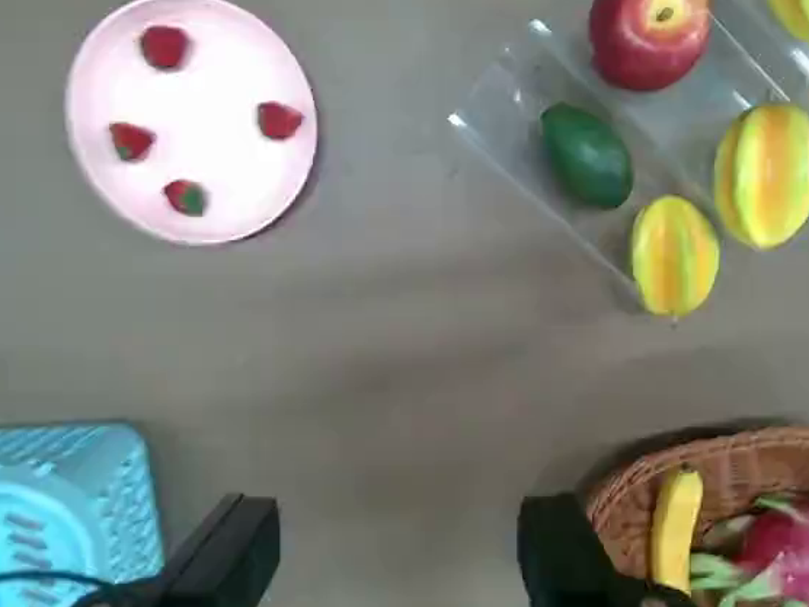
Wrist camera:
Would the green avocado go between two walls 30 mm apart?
No
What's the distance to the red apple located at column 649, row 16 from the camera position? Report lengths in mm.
355
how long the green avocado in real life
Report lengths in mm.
97
